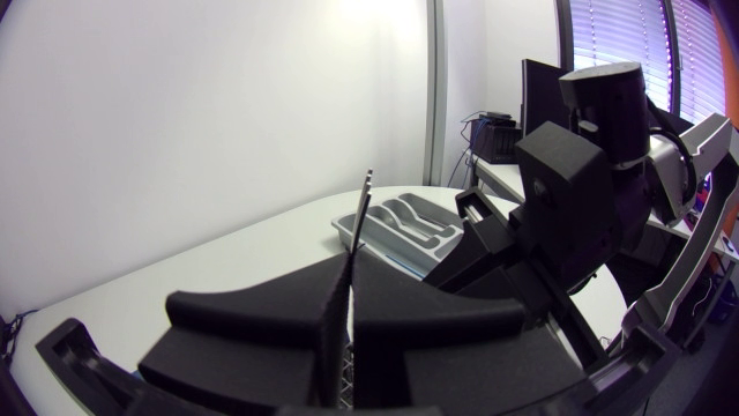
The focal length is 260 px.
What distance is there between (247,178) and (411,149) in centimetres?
79.8

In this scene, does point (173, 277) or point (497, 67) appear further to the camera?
point (497, 67)

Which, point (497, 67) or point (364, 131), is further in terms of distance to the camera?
point (497, 67)

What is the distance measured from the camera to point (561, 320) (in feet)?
0.270

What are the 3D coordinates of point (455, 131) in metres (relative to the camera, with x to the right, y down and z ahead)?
(0.613, -0.362, 1.551)

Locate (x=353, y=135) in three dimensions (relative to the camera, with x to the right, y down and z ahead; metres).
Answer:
(-0.017, -0.194, 0.953)

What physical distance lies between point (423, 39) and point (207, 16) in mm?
975

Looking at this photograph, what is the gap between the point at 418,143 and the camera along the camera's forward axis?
126.8cm

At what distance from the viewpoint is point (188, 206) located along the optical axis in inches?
23.40

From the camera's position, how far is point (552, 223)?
0.323ft

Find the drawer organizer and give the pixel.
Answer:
[404,227]

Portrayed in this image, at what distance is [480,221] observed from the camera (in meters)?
0.144

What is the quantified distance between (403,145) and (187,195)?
916mm

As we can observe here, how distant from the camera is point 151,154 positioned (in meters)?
0.488

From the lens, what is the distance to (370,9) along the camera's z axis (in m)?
0.831

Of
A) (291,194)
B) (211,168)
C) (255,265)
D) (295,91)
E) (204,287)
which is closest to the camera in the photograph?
(204,287)

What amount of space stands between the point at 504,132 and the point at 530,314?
1309 millimetres

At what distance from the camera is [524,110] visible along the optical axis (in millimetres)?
949
